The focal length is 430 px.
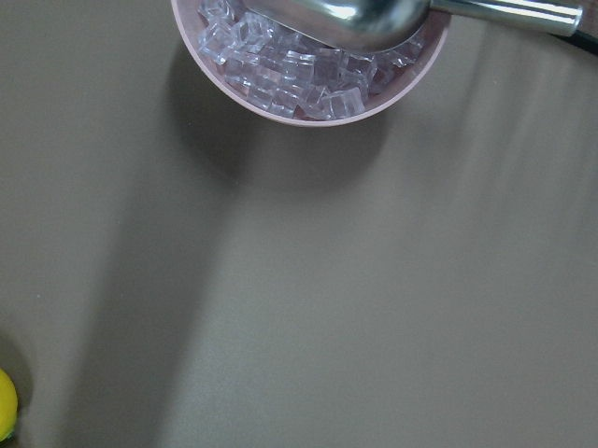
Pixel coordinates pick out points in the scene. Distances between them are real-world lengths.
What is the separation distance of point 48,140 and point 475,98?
392mm

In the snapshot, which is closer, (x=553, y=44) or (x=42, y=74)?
(x=42, y=74)

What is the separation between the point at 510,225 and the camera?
413 millimetres

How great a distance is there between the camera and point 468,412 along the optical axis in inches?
16.25

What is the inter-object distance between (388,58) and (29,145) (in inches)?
12.49

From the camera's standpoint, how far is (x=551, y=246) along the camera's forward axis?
416 mm

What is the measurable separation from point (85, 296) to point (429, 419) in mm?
338

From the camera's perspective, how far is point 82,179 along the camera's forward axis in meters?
0.384

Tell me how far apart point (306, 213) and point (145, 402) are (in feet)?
0.741

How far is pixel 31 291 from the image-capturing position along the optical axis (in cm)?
38.2

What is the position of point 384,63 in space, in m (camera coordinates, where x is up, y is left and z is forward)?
(0.128, -0.067, 0.345)

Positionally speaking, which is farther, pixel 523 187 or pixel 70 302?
pixel 523 187

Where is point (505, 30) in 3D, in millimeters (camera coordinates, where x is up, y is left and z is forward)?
(183, -195, 410)

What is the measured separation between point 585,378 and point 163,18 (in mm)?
525

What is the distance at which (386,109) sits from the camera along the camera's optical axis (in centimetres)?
40.3

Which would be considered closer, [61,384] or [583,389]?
[61,384]

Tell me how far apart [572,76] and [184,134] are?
1.225 ft

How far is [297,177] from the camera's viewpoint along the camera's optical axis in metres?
0.399

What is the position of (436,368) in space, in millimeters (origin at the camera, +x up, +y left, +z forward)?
(-138, -130, 410)

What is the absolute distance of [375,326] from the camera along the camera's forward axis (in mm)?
406

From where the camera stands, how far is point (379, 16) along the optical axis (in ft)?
0.981
